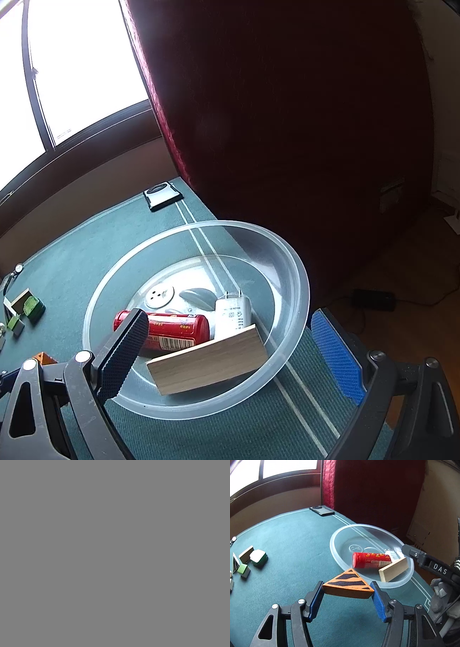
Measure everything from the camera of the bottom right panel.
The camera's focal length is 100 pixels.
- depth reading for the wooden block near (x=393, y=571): 7.4 in
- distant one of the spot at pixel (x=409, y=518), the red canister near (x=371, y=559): the spot at pixel (x=409, y=518)
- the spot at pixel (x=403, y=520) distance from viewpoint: 46.0 in
